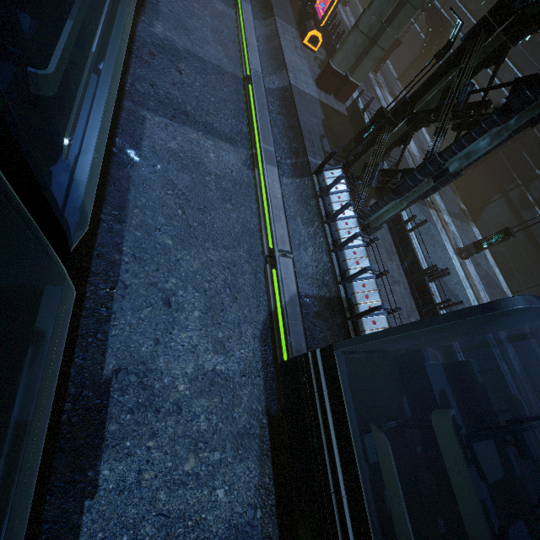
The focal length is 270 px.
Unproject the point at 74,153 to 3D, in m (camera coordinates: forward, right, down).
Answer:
(4.71, -3.41, -2.04)

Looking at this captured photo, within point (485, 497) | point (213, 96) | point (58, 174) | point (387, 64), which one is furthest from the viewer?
point (387, 64)

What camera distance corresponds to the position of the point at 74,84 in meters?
4.88

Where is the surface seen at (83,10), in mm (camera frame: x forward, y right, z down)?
(3422, -2369, -3288)

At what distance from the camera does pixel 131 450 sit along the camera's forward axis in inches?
209

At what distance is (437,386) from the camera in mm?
3881

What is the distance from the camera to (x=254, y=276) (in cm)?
862

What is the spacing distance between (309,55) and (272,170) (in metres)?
11.4

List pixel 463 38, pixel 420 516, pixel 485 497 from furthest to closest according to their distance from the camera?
pixel 463 38
pixel 420 516
pixel 485 497

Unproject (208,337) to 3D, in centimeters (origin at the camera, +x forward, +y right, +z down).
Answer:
(704, -159, 175)

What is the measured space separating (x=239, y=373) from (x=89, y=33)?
8.74 metres

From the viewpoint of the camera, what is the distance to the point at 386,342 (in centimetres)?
433

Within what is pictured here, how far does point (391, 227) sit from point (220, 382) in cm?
970

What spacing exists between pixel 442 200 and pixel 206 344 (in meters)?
17.7

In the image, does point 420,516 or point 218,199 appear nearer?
point 420,516

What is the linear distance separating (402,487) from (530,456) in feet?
7.51

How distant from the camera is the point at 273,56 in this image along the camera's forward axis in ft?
49.0

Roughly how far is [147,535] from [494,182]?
24.2 meters

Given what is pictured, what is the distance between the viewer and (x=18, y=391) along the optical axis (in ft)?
8.55

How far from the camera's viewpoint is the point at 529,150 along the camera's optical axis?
652 inches

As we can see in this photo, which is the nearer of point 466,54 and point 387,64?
point 466,54

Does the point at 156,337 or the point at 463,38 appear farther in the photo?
the point at 463,38

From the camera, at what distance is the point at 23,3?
121 inches
